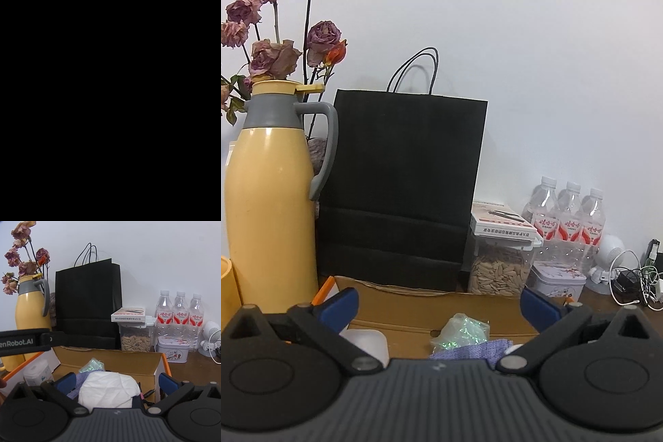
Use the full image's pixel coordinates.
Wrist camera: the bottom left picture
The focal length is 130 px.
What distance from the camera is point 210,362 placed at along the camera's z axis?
334 mm

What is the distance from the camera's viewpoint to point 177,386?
3.35 inches

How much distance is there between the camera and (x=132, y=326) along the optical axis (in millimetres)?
373

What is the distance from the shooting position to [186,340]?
0.415 m

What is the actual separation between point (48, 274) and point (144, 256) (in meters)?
0.488

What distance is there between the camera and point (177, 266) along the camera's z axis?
1.294 ft

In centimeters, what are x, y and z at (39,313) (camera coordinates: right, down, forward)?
(-24.0, -6.5, 37.7)

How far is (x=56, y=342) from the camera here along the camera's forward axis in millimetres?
141

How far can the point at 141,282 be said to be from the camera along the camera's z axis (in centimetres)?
46.1

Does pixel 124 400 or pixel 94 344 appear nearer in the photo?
pixel 124 400

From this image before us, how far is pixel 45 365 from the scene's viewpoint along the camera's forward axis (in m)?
0.234

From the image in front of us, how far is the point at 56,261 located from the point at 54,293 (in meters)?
0.211

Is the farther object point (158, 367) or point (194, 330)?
point (194, 330)

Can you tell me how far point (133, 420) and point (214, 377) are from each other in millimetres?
373

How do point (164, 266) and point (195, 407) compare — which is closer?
point (195, 407)

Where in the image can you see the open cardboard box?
(158, 370)

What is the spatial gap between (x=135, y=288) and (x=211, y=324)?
0.333 meters

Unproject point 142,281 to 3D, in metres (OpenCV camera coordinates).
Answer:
(0.122, -0.199, 0.459)
